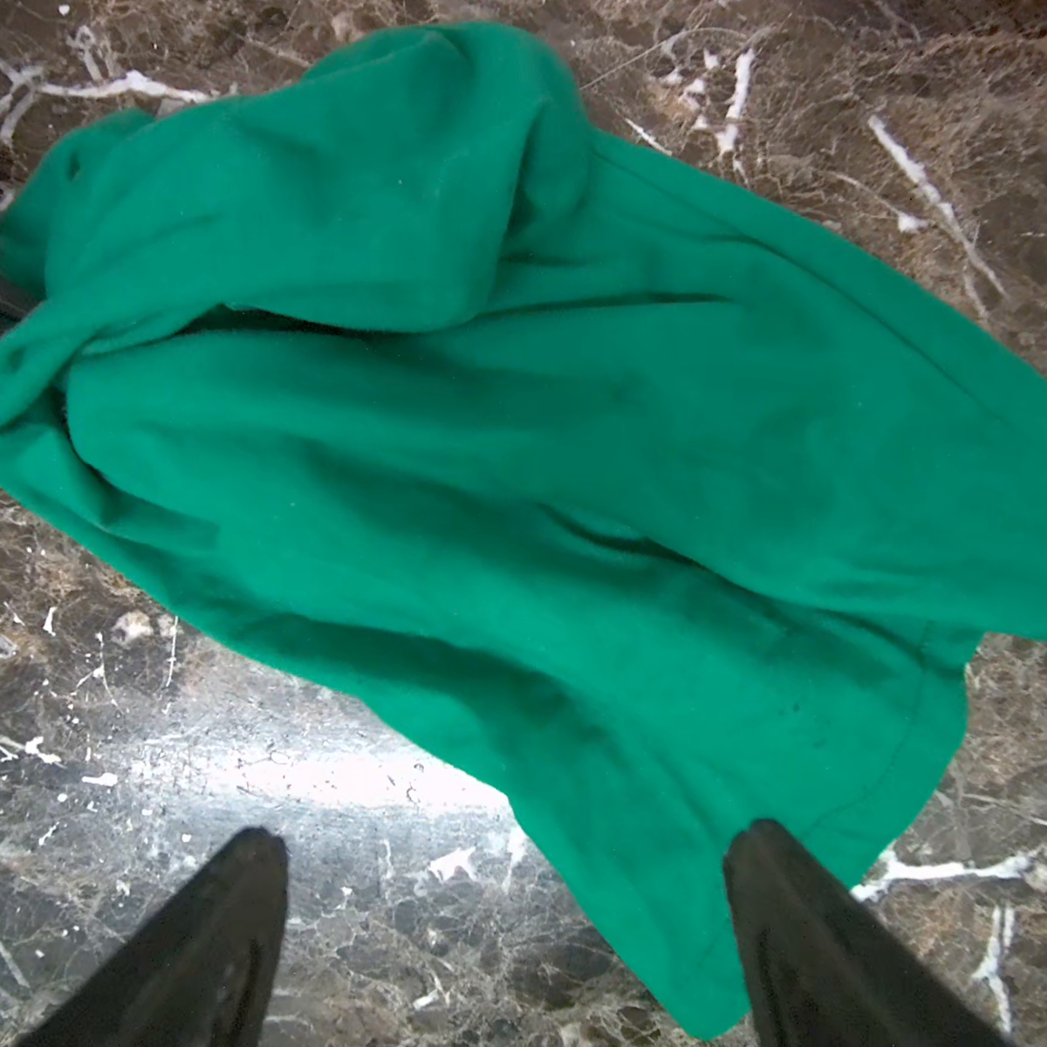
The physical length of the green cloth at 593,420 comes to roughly 385 millimetres.
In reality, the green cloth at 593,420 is 232 millimetres wide.
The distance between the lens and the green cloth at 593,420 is 224 millimetres.
